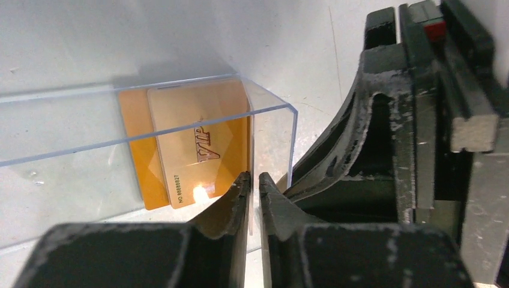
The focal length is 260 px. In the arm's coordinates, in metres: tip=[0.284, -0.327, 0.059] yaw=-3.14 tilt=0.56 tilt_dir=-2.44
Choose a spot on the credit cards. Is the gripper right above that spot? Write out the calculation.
Credit cards: at (192, 144)
Going straight down, the gripper lands at: (231, 149)
Error right in the picture ≈ -0.026 m
Error up in the picture ≈ 0.009 m
Picture right, in the arm's axes = (cos(yaw), sin(yaw)) = (cos(-3.14), sin(-3.14)) = (-1.000, -0.002)
Picture up, in the arm's axes = (-sin(yaw), cos(yaw)) = (0.002, -1.000)
Move = error right × picture right + error up × picture up = -0.026 × (-1.000, -0.002) + 0.009 × (0.002, -1.000) = (0.026, -0.009) m
Goal = tip + move = (0.284, -0.327) + (0.026, -0.009) = (0.310, -0.336) m
Distance to move = √(0.026² + (-0.009)²) = 0.028 m
Lined up (within 0.02 m)? 0.028 ≥ 0.02, so no
